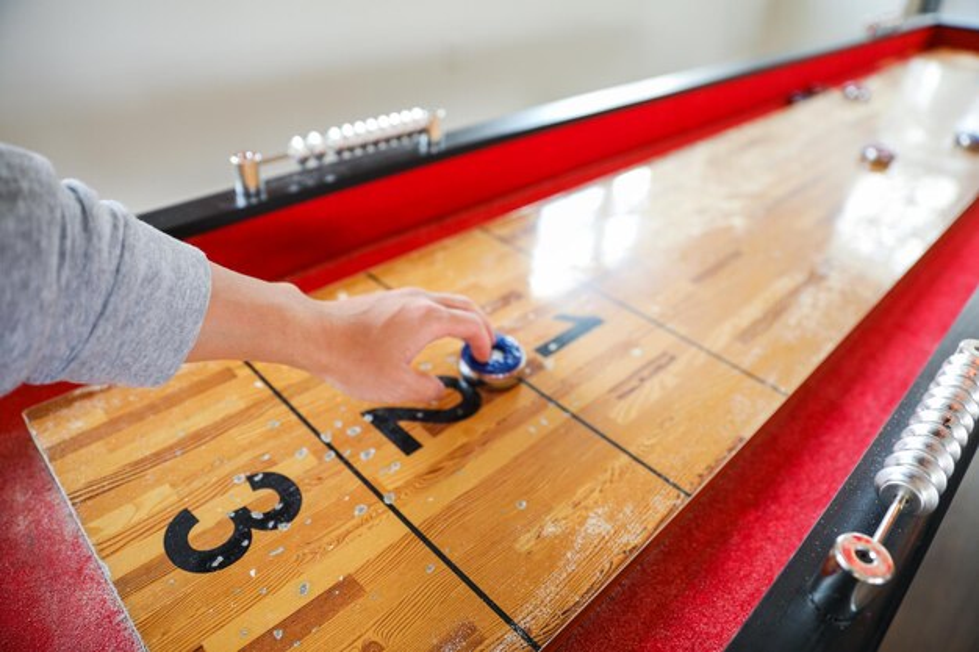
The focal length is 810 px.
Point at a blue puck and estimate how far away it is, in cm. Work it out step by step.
Pixel: (496, 365)
Opposite edges: (460, 372), (526, 357)
Size in pixels = sqrt((526 - 460)^2 + (372 - 357)^2) = 68 px
Real size: about 5.6 cm
Distance from the camera = focal length * real size / size in pixels = 810 * 5.6 / 68 = 66.7 cm
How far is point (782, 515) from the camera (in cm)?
62.5
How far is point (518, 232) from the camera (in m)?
0.896
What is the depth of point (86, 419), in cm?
62.8
